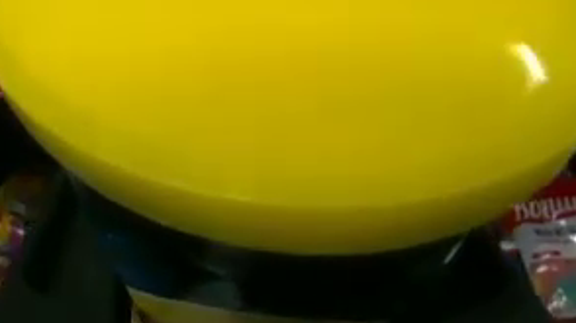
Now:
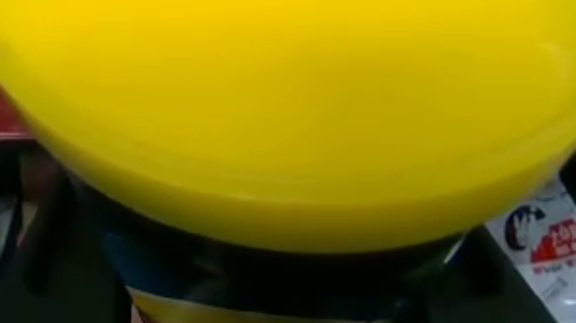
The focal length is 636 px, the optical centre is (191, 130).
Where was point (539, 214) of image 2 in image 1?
out of view
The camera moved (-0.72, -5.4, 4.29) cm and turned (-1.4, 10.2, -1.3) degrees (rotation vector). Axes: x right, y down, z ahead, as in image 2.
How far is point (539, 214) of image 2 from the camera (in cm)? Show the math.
Match in image 1: out of view, so can't triangulate
Depth ~ 78.4 cm
